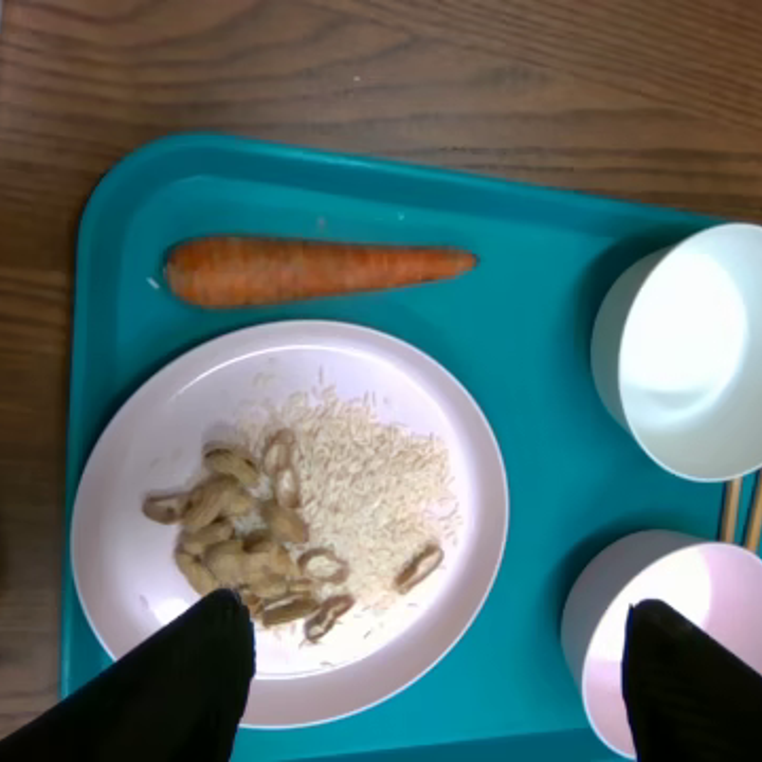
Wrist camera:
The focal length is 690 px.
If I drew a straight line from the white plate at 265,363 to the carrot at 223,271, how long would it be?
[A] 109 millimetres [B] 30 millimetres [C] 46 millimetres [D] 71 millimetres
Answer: C
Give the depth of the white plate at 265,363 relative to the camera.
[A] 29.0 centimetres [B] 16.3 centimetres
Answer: A
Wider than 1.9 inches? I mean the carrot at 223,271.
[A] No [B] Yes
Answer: A
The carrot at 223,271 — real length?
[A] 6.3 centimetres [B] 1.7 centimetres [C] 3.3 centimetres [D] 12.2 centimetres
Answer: D
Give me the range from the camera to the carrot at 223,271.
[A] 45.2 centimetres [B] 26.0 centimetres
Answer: B
